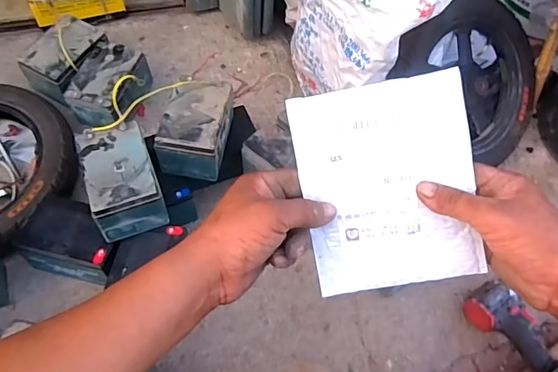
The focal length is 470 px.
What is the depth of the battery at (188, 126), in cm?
80.9
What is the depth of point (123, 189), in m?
0.689
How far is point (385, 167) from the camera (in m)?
0.402
